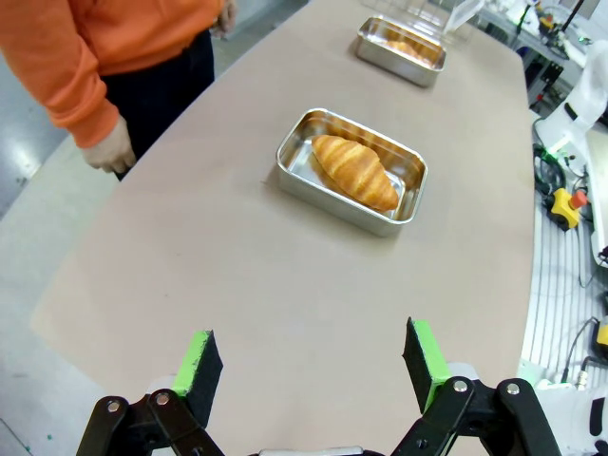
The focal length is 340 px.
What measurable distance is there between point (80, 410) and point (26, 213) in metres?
0.891

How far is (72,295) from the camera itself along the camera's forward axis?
1.095 ft

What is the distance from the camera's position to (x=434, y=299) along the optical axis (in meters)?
0.418

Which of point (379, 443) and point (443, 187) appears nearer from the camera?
point (379, 443)

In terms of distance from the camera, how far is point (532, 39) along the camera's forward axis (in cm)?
129.6

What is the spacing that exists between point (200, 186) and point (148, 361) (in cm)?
22.6

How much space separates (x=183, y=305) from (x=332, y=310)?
0.168 m

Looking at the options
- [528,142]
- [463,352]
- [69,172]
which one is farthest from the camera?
[69,172]

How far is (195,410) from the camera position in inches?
4.08

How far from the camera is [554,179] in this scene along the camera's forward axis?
0.772m

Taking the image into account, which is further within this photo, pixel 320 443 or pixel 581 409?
pixel 581 409

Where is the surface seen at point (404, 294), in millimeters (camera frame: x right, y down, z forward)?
(117, 60, 415)

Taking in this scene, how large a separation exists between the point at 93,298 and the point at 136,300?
0.182 ft

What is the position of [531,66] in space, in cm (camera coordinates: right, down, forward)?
(144.0, -116.8, 169.9)

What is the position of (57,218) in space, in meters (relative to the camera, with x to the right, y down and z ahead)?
(-1.075, -0.114, 1.177)

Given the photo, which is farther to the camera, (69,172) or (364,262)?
(69,172)

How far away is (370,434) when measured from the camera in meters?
0.335

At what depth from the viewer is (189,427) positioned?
0.082 metres

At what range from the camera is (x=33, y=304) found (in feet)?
3.376

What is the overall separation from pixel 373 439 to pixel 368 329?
12.8 centimetres

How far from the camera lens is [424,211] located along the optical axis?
1.560 ft

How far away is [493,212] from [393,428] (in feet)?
1.214

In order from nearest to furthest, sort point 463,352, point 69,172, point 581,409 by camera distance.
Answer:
1. point 463,352
2. point 581,409
3. point 69,172
